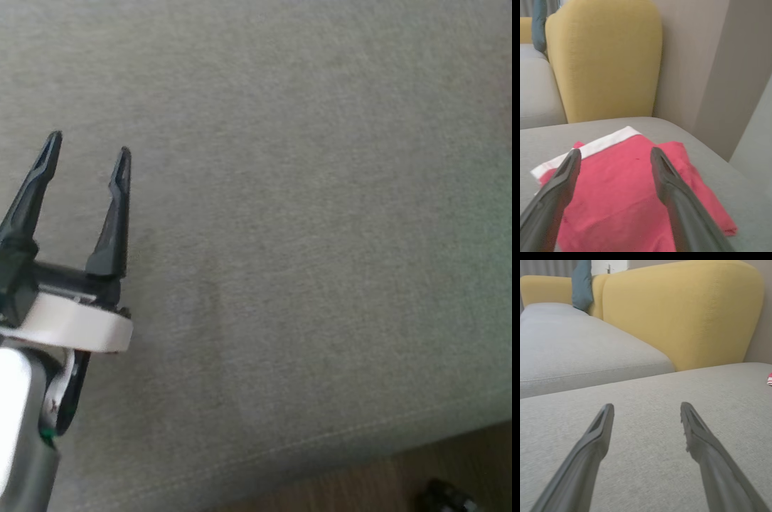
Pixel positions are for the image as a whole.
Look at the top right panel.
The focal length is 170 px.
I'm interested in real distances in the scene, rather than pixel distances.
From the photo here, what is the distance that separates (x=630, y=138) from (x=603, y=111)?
1.190 feet

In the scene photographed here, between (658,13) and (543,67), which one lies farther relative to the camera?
(543,67)

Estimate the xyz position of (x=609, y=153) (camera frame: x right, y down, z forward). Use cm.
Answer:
(-4.1, 3.1, 19.3)

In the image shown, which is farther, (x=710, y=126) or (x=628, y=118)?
(x=710, y=126)

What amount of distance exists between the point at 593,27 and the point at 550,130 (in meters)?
0.284

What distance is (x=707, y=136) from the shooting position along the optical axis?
0.589 m

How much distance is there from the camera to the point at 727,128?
620 millimetres

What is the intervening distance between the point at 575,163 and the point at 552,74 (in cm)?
106.6

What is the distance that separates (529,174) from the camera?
23.5 cm

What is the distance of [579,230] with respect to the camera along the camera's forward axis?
4.76 inches

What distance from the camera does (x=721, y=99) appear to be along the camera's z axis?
535 mm

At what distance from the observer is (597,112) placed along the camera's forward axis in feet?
1.793

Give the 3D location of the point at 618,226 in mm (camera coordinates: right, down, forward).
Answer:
(-23, 86, 140)

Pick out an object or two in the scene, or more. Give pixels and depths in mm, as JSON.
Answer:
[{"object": "garment", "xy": [626, 182], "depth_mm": 168}, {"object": "yellow backrest", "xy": [602, 59], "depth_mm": 480}]

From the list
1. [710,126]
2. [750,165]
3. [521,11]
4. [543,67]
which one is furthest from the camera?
[521,11]

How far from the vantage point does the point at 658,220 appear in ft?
0.527

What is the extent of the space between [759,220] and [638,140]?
0.190 metres

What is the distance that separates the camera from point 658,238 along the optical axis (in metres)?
0.156
